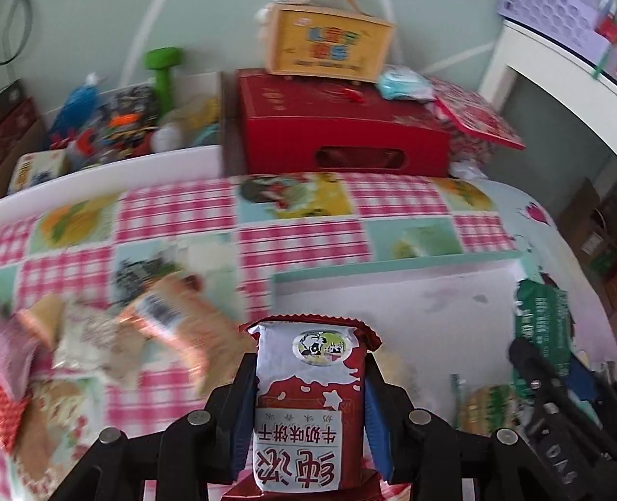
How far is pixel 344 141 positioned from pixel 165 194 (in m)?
0.251

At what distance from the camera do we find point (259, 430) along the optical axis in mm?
87

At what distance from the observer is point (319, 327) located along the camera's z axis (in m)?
0.108

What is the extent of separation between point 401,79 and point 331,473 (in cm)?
57.1

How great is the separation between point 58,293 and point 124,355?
0.351 ft

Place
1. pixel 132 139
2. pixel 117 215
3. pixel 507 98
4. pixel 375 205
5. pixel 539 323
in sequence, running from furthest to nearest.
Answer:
pixel 507 98 → pixel 132 139 → pixel 375 205 → pixel 117 215 → pixel 539 323

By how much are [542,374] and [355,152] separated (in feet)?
1.232

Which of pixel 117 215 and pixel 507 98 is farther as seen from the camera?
pixel 507 98

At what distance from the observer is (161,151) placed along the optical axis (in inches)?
14.11

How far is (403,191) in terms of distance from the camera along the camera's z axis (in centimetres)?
34.5

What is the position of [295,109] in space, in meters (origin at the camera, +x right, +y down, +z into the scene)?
(-0.018, -0.200, 0.391)

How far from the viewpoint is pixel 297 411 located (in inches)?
3.56

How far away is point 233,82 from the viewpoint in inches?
20.61

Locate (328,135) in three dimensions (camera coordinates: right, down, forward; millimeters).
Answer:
(28, -161, 396)

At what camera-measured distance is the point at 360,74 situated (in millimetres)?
480

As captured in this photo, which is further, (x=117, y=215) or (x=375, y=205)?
(x=375, y=205)

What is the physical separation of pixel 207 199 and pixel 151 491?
26.9 centimetres

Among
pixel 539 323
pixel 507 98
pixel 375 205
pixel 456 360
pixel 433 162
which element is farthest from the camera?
pixel 507 98

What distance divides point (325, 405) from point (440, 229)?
0.283 metres

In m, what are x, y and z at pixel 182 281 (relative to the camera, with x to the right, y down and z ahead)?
(-0.103, 0.024, 0.228)

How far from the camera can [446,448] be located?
0.058 meters

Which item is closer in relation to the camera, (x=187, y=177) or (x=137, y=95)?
(x=187, y=177)

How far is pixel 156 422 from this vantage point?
0.170 m
